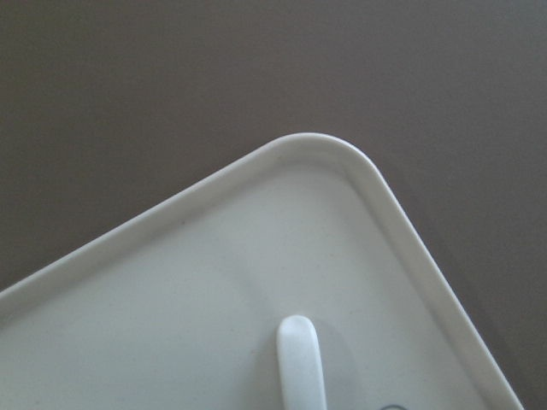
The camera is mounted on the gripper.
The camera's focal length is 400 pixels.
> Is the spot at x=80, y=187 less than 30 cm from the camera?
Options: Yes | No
Yes
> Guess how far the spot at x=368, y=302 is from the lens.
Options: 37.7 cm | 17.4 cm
17.4 cm
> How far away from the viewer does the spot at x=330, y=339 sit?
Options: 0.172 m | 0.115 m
0.172 m
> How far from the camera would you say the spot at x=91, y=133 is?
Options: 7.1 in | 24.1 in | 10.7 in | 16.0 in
7.1 in
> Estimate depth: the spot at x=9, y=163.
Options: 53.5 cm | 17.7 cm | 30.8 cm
17.7 cm
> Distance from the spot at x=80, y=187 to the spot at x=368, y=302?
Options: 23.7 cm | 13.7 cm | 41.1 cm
13.7 cm
